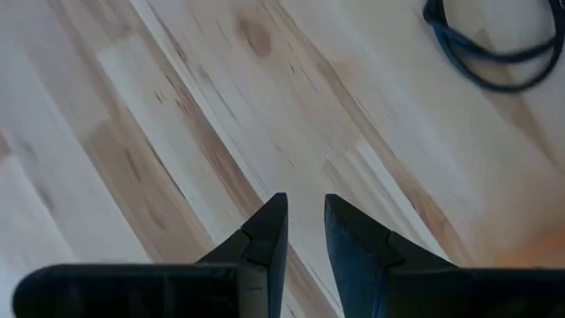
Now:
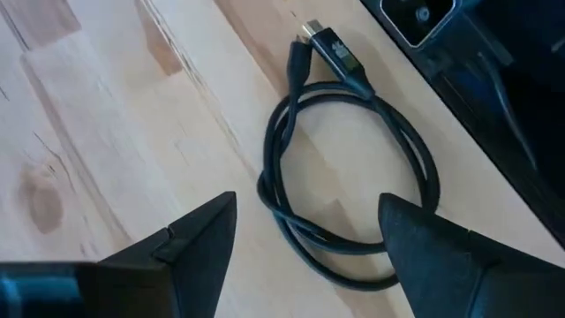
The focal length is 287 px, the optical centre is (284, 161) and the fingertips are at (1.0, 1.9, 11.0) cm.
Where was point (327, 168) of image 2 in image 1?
[475, 7]
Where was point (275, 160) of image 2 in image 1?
out of view
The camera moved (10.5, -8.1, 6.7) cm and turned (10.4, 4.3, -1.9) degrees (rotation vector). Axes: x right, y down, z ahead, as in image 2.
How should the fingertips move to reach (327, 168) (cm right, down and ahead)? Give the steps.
Match in image 1: (475, 7)
Lens distortion: small
With the camera's turn undone = (475, 7) rotated by (-10.4, -4.3, 1.9) degrees = (437, 79)
Disparity in x = 437 - 327 = 110 px
Pixels from centre = 437 - 284 = 153 px
Depth = (focal length · move right - pixels from centre · move ahead) / disparity = (287 · 10.5 - 153 · 6.7) / 110 = (3013.5 - 1025.1) / 110 = 1988.4 / 110 = 18.1 cm
Right of the camera = (x - centre x) · depth / focal length = (327 - 284) · 18.1 / 287 = 2.7 cm
Down from the camera = (y - centre y) · depth / focal length = (168 - 161) · 18.1 / 287 = 0.4 cm
From the fingertips = (right, down, depth) - fingertips = (2.7, 0.4, 18.1) - (1.0, 1.9, 11.0) = (1.7, -1.5, 7.1) cm
Between the fingers? no
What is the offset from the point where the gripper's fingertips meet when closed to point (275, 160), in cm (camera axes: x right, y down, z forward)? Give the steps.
Match in image 1: out of view, so can't triangulate
Depth by eye ≈ 17.0 cm
Right of the camera = (x - centre x) · depth / focal length = (275 - 284) · 17.0 / 287 = -0.5 cm
Down from the camera = (y - centre y) · depth / focal length = (160 - 161) · 17.0 / 287 = -0.1 cm
From the fingertips = (right, down, depth) - fingertips = (-0.5, -0.1, 17.0) - (1.0, 1.9, 11.0) = (-1.5, -2.0, 6.0) cm
Between the fingers? no
